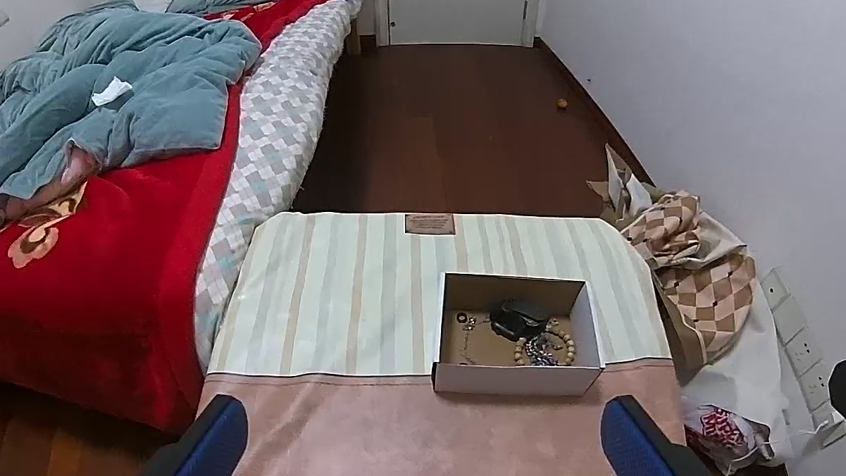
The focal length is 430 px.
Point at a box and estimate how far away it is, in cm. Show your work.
Position in the image: (474, 293)
Endpoints: (515, 395), (521, 277)
Size in pixels = sqrt((521 - 515)^2 + (395 - 277)^2) = 118 px
Physical size: about 14.1 cm
Depth = focal length * physical size / size in pixels = 430 * 14.1 / 118 = 51.4 cm
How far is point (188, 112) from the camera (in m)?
0.705
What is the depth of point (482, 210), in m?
1.367
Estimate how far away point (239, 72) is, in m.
0.868
